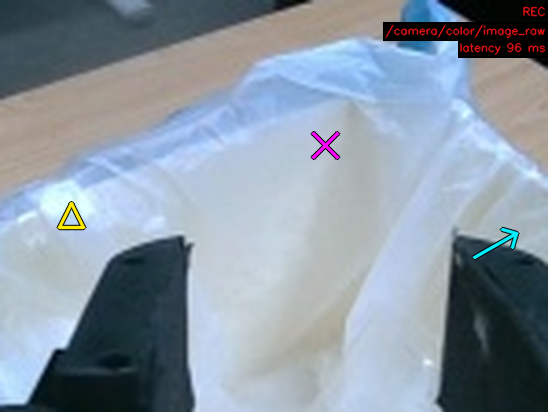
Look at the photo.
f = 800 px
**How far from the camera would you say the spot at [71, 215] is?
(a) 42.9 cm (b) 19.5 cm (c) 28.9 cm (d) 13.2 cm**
b

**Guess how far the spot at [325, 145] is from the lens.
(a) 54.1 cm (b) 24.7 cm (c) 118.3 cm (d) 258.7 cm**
b

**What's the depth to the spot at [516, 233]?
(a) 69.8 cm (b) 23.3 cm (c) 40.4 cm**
b

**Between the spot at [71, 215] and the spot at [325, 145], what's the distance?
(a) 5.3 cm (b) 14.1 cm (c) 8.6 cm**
c

